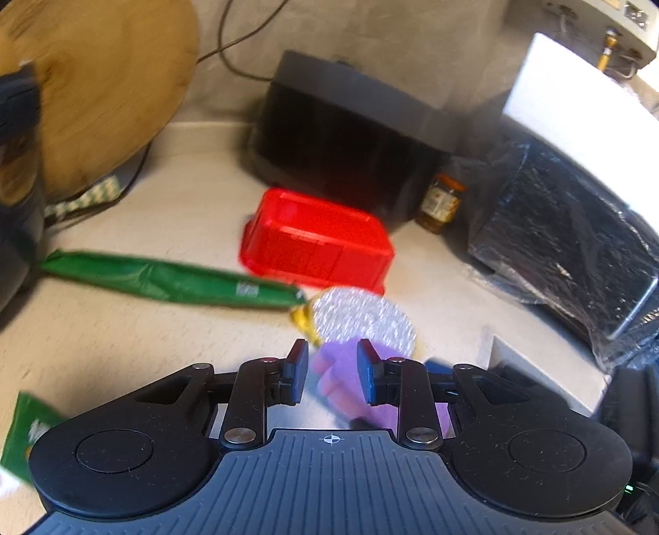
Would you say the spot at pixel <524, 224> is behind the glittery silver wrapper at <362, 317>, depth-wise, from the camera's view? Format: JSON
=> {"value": true}
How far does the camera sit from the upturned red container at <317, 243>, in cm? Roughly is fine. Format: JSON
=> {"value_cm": 31}
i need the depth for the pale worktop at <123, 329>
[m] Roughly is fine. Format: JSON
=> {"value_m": 0.20}
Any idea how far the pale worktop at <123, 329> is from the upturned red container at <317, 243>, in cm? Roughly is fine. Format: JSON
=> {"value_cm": 20}
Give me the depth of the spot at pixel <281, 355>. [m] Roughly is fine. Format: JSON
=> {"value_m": 0.25}
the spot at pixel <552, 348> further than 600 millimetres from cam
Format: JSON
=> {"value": false}
